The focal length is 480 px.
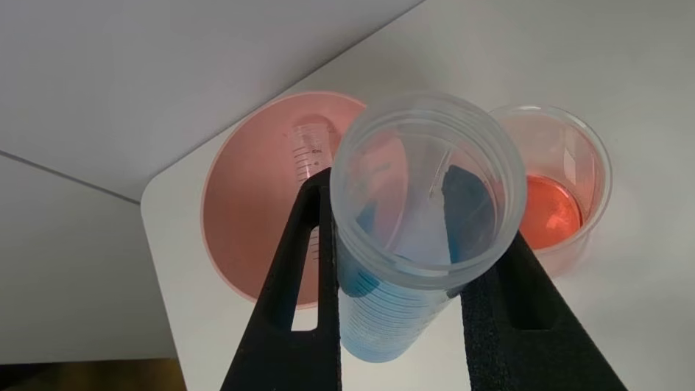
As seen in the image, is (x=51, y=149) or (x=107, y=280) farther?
(x=107, y=280)

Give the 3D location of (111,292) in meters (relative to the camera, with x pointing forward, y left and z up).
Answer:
(0.644, 0.320, -0.132)

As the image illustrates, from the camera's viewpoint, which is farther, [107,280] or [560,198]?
[107,280]

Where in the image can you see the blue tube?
[403, 263]

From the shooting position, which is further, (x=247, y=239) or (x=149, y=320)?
(x=149, y=320)

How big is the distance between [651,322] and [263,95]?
13.61 inches

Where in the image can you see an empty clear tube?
[313,152]

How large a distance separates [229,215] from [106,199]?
0.185m

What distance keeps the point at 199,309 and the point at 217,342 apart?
0.034 m

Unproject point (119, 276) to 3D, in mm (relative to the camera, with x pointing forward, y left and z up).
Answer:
(613, 294, -104)

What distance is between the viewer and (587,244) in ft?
1.032

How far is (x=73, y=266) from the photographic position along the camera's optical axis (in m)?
0.548

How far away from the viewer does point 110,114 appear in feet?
1.235

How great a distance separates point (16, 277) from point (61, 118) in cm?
25.8

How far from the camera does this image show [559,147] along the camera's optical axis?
0.269 m

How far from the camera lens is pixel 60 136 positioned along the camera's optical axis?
1.228 ft

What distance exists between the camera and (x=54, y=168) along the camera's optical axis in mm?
401

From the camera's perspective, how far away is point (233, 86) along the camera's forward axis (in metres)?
0.408

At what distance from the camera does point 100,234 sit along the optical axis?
512 millimetres
